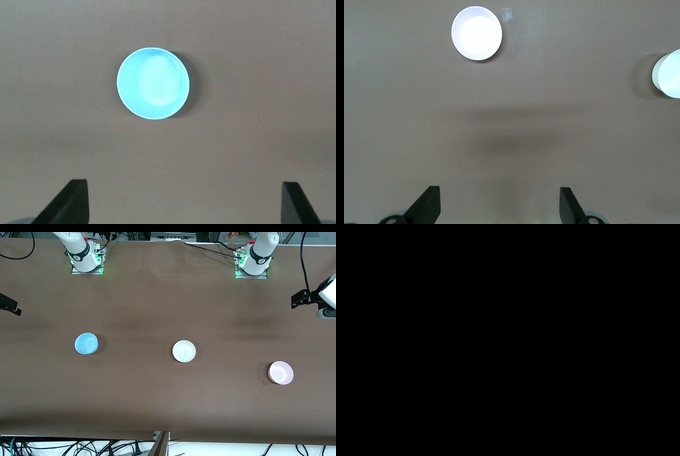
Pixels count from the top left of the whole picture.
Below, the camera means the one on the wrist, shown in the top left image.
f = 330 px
In the real world, how wide is the blue bowl near [153, 83]? Roughly is fine.
12 cm
